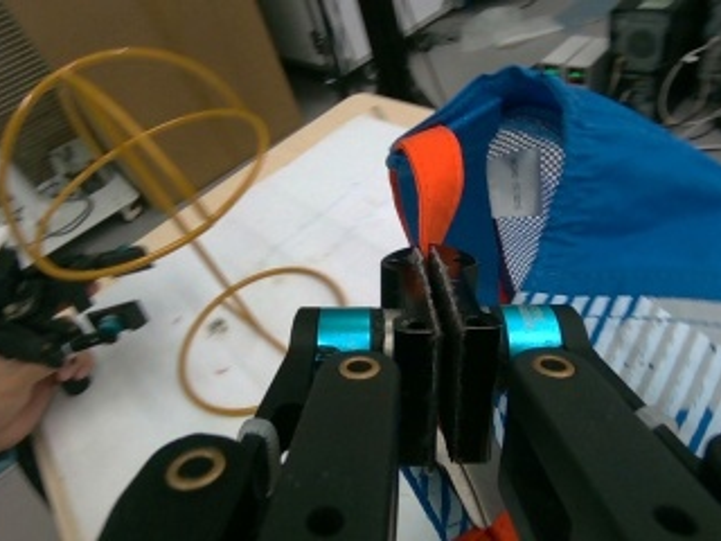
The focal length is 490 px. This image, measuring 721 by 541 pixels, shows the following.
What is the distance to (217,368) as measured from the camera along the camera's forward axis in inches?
17.14

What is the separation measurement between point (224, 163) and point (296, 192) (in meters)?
1.515

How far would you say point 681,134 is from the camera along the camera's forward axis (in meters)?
1.461

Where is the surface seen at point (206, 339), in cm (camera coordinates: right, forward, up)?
(-14.5, 46.5, -6.5)

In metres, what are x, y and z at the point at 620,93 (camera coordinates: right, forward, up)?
(0.810, 1.493, 0.551)

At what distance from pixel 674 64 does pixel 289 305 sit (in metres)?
1.513

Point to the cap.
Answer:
(641, 215)

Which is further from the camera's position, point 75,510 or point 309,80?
point 309,80

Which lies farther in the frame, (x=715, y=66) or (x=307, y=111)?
(x=307, y=111)

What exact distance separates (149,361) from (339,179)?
28.9cm

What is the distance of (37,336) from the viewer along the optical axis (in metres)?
0.380

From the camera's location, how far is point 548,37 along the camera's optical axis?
6.882 feet

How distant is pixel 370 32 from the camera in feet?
4.645

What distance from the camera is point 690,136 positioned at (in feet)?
4.735

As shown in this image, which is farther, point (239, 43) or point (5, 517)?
point (239, 43)

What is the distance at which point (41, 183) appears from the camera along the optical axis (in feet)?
7.206

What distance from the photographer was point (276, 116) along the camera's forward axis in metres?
2.063

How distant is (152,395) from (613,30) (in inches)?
60.77
